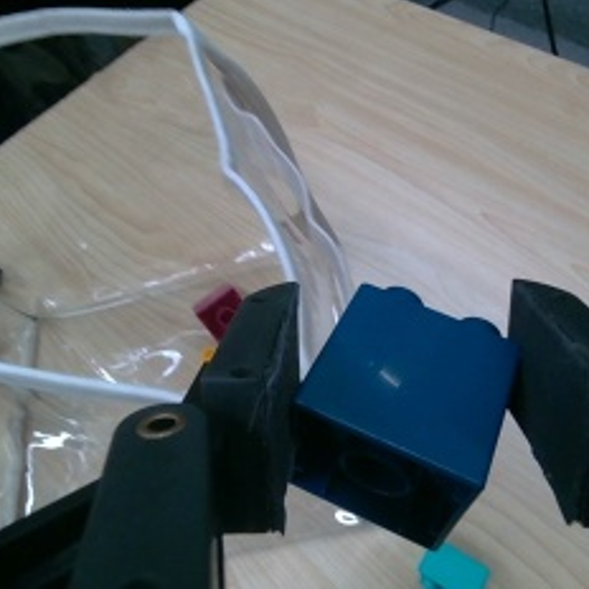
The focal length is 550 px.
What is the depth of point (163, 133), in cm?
51.0
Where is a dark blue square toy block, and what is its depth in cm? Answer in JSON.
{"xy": [404, 392], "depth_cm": 9.0}
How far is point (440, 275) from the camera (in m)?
0.394
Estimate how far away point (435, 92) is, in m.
0.489
